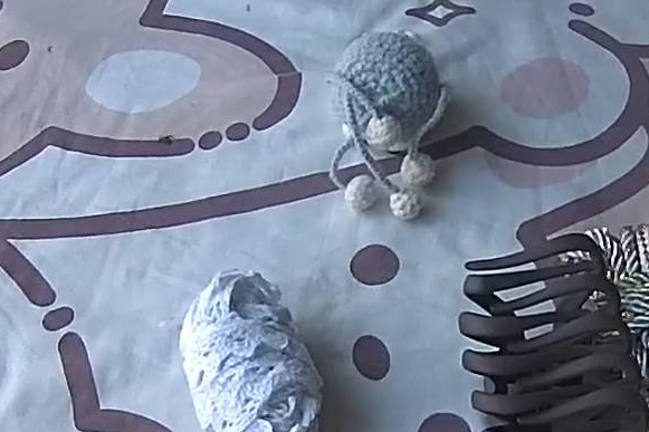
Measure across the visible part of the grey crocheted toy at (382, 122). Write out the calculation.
Actual size ≈ 8.1 cm
Endpoints: (369, 206), (398, 32)
Size in pixels = √((398 − 369)² + (206 − 32)²) = 176 px
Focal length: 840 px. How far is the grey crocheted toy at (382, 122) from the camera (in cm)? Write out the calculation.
Depth = focal length × actual size ÷ size in pixels = 840 × 8.1 ÷ 176 = 38.7 cm
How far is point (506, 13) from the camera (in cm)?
44.5
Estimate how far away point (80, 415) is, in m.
0.334
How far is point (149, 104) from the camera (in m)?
0.415
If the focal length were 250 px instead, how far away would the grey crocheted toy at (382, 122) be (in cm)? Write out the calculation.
Depth = focal length × actual size ÷ size in pixels = 250 × 8.1 ÷ 176 = 11.5 cm
